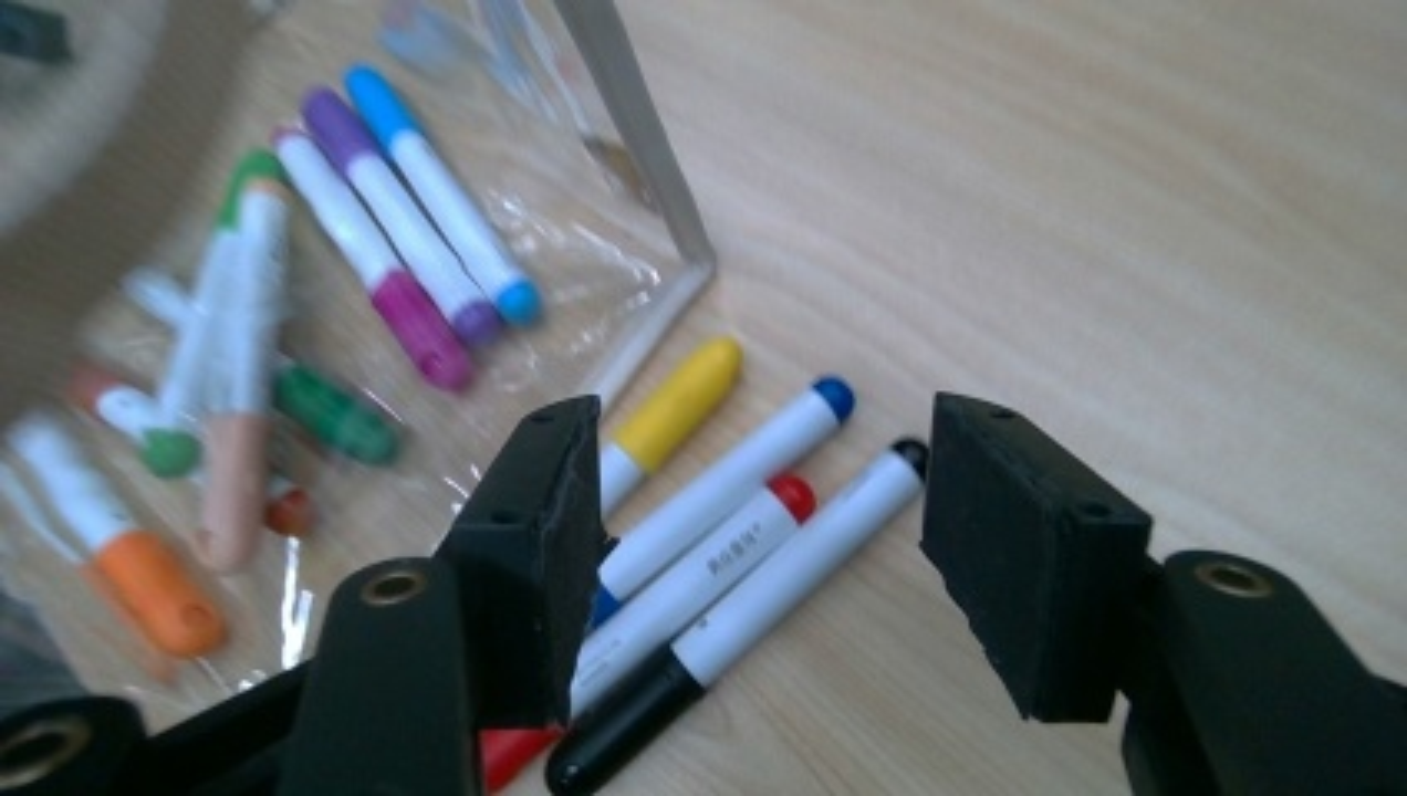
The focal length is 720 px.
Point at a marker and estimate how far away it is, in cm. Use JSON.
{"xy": [476, 240], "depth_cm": 23.8}
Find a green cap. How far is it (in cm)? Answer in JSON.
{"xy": [343, 422], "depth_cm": 23.1}
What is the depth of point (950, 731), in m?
0.189
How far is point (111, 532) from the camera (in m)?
0.222
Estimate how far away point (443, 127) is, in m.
0.277
